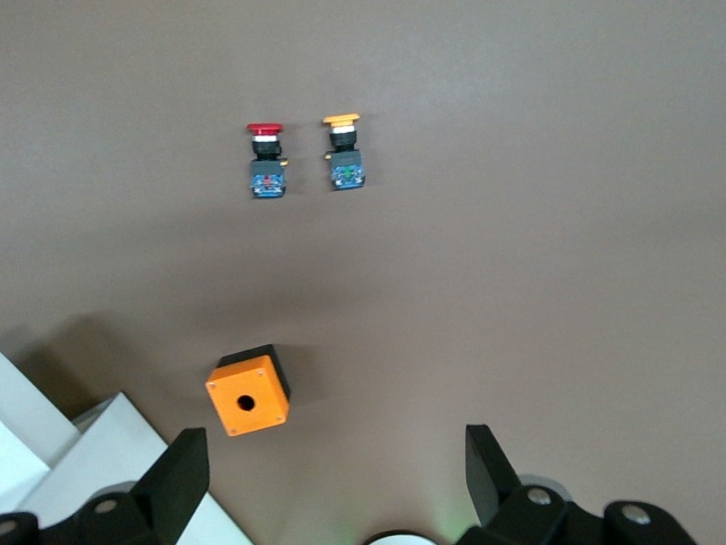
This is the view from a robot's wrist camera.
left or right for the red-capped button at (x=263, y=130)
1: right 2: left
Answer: 2
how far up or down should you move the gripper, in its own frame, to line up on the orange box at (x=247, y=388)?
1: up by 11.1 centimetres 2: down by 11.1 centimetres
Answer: 2
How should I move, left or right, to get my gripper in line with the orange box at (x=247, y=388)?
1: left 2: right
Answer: 1
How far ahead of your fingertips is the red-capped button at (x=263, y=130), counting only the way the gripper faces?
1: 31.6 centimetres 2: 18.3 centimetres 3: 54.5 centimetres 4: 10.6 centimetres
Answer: 1
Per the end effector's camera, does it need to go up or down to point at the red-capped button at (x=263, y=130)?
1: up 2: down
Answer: 1
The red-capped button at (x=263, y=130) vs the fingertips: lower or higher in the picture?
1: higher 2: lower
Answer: 1
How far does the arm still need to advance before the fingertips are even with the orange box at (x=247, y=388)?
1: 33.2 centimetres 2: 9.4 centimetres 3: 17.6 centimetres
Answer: 1
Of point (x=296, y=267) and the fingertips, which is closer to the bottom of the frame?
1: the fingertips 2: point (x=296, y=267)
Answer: 1
